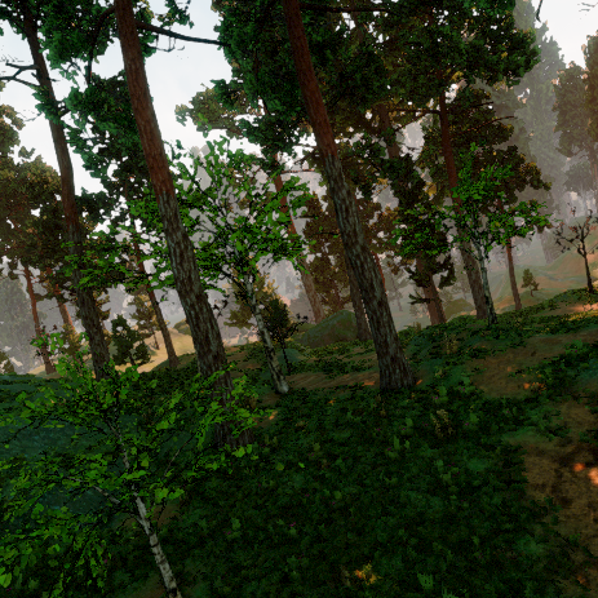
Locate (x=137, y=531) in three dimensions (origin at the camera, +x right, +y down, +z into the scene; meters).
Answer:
(-4.14, 5.97, 10.95)

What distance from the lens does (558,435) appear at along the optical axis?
9.61m

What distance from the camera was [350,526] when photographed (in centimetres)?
898

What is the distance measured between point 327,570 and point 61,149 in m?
24.7

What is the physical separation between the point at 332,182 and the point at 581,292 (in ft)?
78.5

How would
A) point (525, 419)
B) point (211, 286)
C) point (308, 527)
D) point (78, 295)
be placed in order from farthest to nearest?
1. point (78, 295)
2. point (211, 286)
3. point (525, 419)
4. point (308, 527)

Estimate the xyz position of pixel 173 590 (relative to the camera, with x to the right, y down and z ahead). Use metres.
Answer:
(-2.12, 4.96, 7.25)

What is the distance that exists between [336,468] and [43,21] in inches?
1133

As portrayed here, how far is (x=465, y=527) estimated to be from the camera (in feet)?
25.8

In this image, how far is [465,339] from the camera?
18568 millimetres

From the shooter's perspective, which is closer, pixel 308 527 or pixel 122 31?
pixel 308 527

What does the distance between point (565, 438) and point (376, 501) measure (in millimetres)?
4578

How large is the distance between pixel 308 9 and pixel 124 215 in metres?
27.3

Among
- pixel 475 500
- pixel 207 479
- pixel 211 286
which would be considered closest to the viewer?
pixel 475 500

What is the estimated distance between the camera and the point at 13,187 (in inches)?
2014

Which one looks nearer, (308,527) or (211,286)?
(308,527)

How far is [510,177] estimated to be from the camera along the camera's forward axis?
38.4m

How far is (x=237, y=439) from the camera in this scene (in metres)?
14.5

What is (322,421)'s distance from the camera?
48.7 feet

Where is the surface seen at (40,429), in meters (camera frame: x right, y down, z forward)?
(-9.14, 4.60, 15.05)

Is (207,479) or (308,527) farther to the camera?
(207,479)

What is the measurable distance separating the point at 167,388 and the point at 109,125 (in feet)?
43.9

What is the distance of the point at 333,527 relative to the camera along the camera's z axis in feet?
29.5
